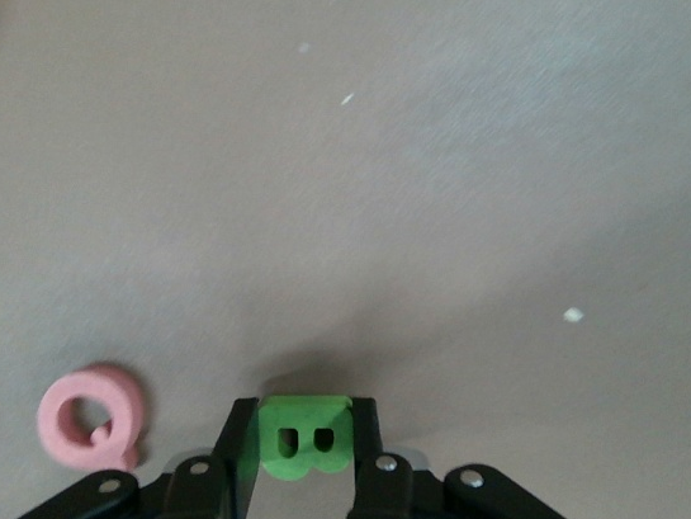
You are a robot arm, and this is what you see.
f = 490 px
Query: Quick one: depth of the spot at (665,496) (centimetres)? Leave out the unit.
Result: 16.4
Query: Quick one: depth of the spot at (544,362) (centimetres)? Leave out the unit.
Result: 16.2
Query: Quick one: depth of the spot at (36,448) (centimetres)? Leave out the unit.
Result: 16.9
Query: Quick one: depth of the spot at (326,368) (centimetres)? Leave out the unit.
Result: 16.4
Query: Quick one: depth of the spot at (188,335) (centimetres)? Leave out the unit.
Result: 16.5
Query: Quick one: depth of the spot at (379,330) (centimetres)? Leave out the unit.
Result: 16.3
